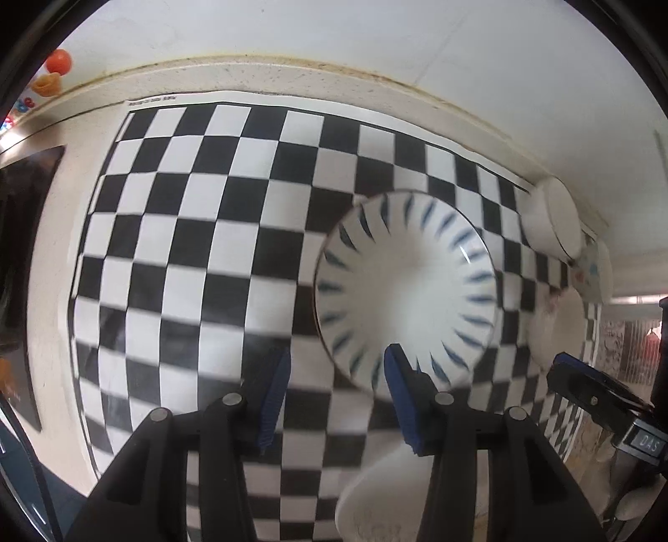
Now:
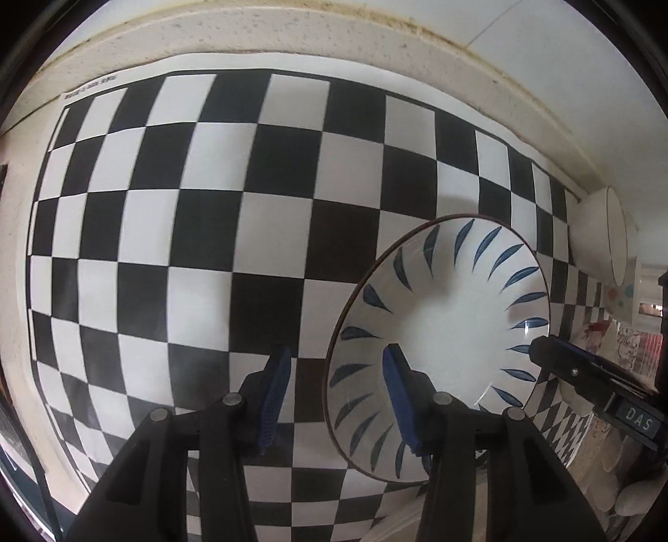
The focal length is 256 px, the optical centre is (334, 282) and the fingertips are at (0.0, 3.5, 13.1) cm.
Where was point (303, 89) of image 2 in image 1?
[307, 121]
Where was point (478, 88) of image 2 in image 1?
[427, 114]
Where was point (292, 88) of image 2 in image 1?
[300, 120]
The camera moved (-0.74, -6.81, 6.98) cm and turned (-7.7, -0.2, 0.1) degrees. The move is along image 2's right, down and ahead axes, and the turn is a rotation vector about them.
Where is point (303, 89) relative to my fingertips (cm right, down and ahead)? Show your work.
In image 1: (307, 121)
Lens distortion: large, but it has little effect on this depth
With the camera's turn undone = (307, 121) rotated by (7.7, 0.2, -0.1) degrees = (305, 68)
Disparity in y = 68 - 89 = -21 px
Pixels from centre = 68 - 282 = -214 px
Depth = (focal length * move down - pixels from centre * move ahead) / disparity = (256 * (-6.81) - (-214) * 6.98) / (-21) = (-1743.36 - (-1493.72)) / (-21) = -249.64 / (-21) = 11.9 cm
Right of the camera: about -1.8 cm
Down from the camera: about -11.5 cm
From the fingertips = (right, down, depth) - fingertips = (-1.8, -11.5, 11.9) - (0.0, 3.5, 13.1) = (-1.8, -15.0, -1.2) cm
Between the fingers? no
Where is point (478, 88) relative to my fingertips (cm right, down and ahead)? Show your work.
In image 1: (427, 114)
Lens distortion: too large to triangulate
Depth: about 13.1 cm
Right of the camera: about 11.2 cm
Down from the camera: about -15.1 cm
From the fingertips = (right, down, depth) - fingertips = (11.2, -15.1, 13.1) - (0.0, 3.5, 13.1) = (11.2, -18.6, 0.0) cm
Between the fingers? no
